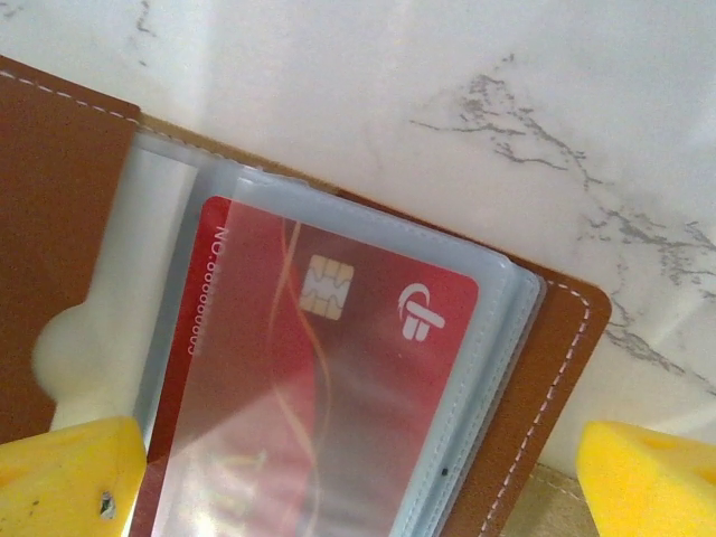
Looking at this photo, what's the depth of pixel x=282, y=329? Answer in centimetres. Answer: 8.2
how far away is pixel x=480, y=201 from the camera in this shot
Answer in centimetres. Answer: 9.1
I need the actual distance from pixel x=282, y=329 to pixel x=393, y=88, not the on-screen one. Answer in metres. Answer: 0.053
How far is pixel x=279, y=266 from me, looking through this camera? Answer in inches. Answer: 3.1
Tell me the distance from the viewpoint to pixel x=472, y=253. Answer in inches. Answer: 3.1
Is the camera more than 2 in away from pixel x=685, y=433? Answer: yes
